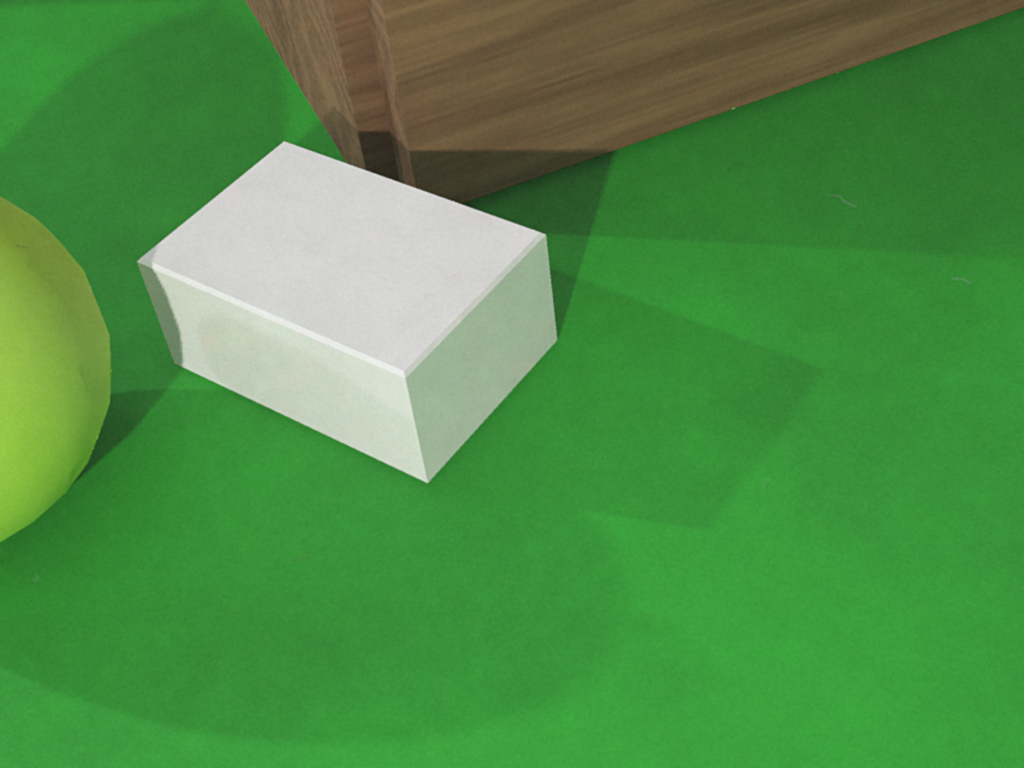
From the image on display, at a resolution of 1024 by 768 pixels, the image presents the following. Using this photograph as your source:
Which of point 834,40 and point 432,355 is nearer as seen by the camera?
point 432,355

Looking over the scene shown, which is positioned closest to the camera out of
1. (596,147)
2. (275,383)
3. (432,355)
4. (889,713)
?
(889,713)

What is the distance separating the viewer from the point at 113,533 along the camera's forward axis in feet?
0.934

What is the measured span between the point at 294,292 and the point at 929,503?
12.9cm

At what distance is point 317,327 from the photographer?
275 millimetres

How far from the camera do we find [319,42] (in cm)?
34.1

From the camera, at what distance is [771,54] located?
35.4cm

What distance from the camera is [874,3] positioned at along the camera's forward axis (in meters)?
0.358

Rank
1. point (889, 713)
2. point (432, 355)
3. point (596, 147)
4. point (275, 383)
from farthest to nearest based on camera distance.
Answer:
1. point (596, 147)
2. point (275, 383)
3. point (432, 355)
4. point (889, 713)

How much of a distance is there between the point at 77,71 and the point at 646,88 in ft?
0.561

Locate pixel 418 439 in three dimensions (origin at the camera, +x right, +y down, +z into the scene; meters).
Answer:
(-0.018, 0.011, 0.276)

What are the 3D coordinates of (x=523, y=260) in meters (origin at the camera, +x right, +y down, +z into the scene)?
(0.002, -0.025, 0.286)

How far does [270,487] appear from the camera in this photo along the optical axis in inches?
11.39

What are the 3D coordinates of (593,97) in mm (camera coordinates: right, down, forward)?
(19, -68, 340)

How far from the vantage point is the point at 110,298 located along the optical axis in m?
0.337

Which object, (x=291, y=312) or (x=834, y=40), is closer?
(x=291, y=312)

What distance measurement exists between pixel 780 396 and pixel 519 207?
0.087m

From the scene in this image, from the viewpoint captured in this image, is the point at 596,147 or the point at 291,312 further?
the point at 596,147

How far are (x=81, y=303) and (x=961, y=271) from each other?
7.28 inches

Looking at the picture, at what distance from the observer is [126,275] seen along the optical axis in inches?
13.47

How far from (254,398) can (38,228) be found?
0.059 m

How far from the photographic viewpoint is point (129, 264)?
0.345 meters

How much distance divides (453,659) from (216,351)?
0.089 m
